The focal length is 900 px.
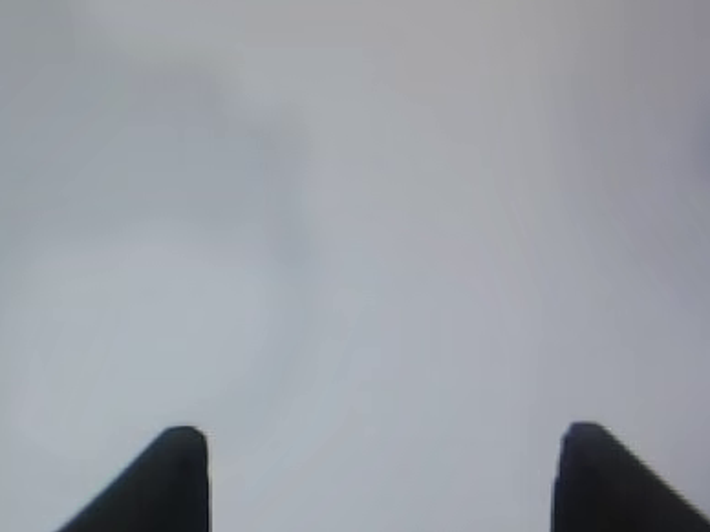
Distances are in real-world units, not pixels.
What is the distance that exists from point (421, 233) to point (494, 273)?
0.034m

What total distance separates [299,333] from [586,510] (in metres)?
0.270

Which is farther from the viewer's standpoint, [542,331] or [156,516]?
[542,331]

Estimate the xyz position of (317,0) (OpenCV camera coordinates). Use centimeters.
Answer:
(-1.6, -11.0, 37.2)

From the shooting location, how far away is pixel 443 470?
1.199 ft

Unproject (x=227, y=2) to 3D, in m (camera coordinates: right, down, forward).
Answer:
(-0.053, -0.109, 0.374)

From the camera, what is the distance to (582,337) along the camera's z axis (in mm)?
364

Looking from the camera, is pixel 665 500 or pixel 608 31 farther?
pixel 608 31

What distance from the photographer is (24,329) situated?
14.76 inches

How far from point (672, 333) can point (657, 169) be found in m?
0.067

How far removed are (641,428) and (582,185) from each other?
3.95 inches

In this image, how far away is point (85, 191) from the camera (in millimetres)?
375

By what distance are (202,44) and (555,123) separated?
14.9 cm

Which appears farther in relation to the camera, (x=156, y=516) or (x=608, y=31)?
(x=608, y=31)

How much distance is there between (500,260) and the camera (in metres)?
0.366

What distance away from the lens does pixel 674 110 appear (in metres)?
0.364

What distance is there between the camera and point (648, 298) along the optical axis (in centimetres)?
36.3

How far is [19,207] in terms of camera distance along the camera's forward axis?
0.376 m

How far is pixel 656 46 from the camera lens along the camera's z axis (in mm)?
365

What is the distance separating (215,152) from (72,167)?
0.196 feet

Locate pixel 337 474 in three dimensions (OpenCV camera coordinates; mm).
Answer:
(-7, 85, 367)
